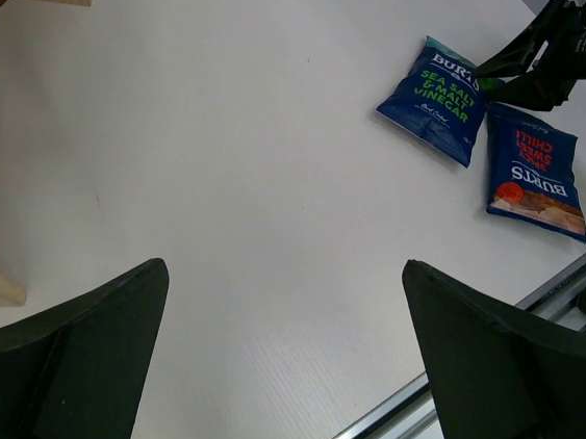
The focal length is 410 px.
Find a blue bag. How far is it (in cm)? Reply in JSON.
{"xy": [438, 103], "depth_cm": 52.1}
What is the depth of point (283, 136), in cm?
49.6
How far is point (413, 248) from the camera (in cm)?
47.0
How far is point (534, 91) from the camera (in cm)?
51.7
